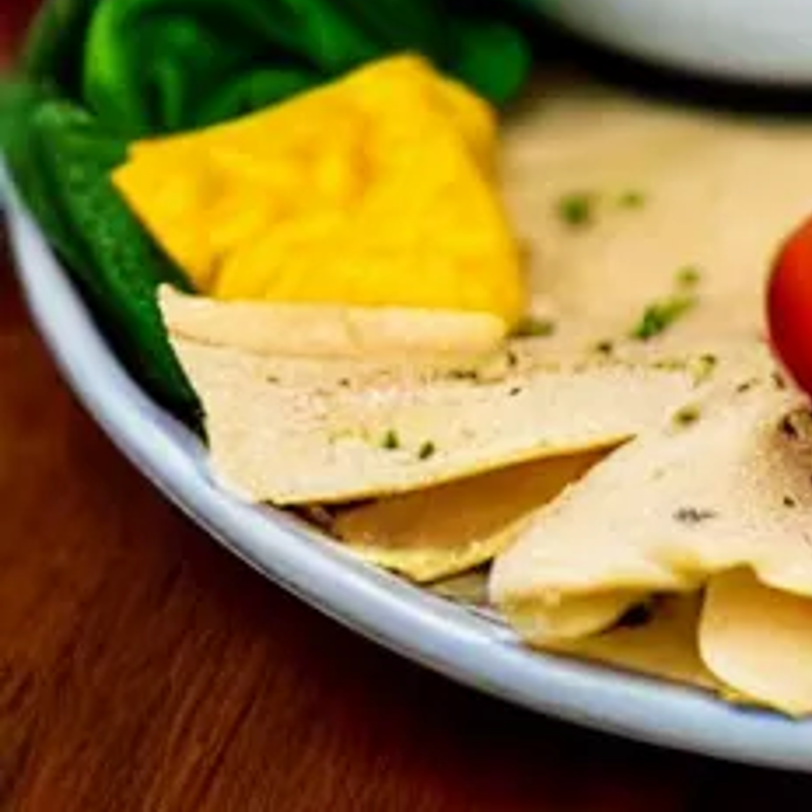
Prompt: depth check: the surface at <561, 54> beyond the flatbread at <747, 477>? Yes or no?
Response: Yes.

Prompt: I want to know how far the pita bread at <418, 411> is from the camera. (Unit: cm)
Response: The z-distance from the camera to the pita bread at <418, 411> is 59.3 centimeters.

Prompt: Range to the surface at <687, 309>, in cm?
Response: The surface at <687, 309> appears at a camera distance of 63.8 centimeters.

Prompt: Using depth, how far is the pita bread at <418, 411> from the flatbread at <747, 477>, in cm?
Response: As the crow flies, the pita bread at <418, 411> to the flatbread at <747, 477> is 4.1 centimeters.

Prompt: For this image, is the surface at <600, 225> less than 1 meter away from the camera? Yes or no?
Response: Yes.

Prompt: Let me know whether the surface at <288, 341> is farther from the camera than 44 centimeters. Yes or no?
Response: Yes.

